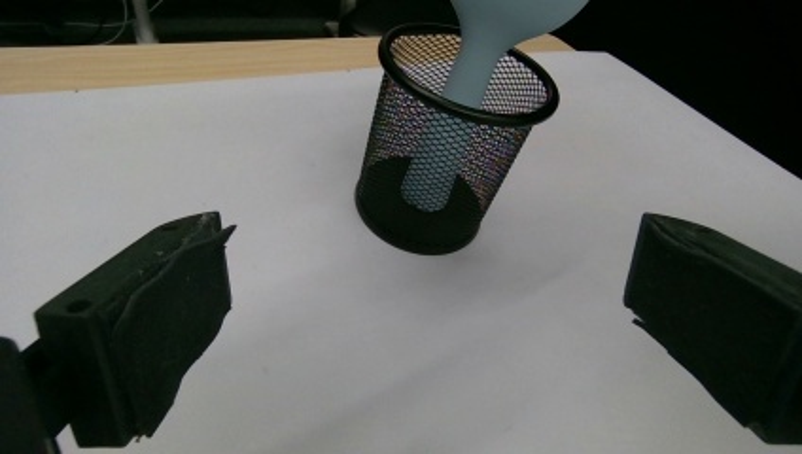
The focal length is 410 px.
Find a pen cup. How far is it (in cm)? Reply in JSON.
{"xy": [443, 146], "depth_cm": 18.6}
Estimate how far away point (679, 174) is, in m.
0.378
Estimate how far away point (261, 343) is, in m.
0.187
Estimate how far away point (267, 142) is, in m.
0.278
